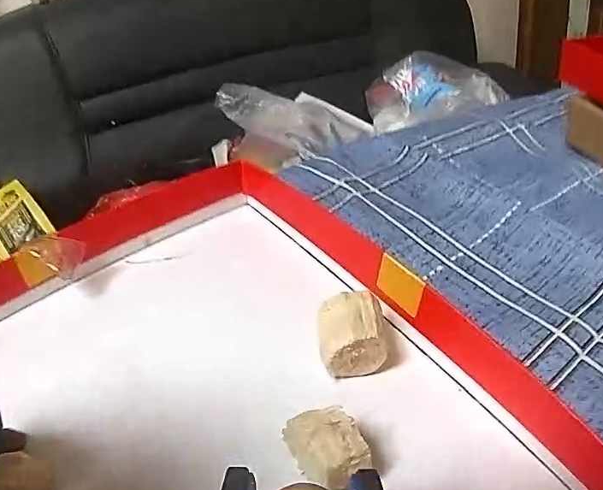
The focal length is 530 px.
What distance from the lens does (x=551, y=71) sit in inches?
48.89

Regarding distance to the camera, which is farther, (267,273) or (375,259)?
(267,273)

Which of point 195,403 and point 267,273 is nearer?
point 195,403

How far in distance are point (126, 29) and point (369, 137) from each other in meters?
0.774

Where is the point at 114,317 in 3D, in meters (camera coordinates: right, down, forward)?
(-0.087, 0.031, 0.233)

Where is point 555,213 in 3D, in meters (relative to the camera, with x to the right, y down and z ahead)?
(0.152, -0.025, 0.294)

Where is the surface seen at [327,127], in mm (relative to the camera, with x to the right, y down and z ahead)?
(40, -186, 816)

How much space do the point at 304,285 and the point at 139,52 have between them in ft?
2.874

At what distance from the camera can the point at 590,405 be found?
0.186 m

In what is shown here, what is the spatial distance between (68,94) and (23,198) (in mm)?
258

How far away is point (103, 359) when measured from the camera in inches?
8.38

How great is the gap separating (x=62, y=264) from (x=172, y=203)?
6.6cm

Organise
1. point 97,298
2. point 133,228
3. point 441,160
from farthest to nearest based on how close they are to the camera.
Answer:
point 441,160 → point 133,228 → point 97,298

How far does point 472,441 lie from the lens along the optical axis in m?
0.175

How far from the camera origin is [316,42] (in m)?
1.059

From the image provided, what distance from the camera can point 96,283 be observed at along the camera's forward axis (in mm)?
254

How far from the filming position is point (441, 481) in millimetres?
163

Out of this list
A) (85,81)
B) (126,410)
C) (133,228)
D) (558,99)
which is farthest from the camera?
(85,81)

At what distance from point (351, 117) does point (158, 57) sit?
39.1 centimetres

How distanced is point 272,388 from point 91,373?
0.262 feet

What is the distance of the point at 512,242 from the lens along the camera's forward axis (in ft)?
0.889

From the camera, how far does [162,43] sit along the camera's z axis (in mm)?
965
